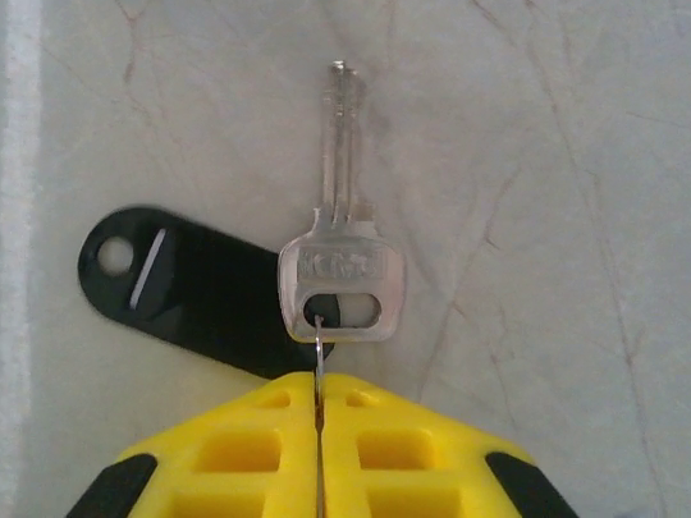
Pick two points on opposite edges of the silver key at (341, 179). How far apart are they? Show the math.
True size: about 5.4 cm
Endpoints: (341, 62), (341, 340)
Size in pixels = 340 - 62 = 278 px
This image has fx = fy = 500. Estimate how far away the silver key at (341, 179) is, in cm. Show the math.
Distance = focal length * true size / size in pixels = 500 * 5.4 / 278 = 9.7 cm
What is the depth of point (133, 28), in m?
0.094
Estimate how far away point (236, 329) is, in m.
0.092
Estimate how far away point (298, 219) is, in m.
0.096
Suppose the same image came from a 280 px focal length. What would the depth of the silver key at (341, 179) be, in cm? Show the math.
Distance = focal length * true size / size in pixels = 280 * 5.4 / 278 = 5.4 cm
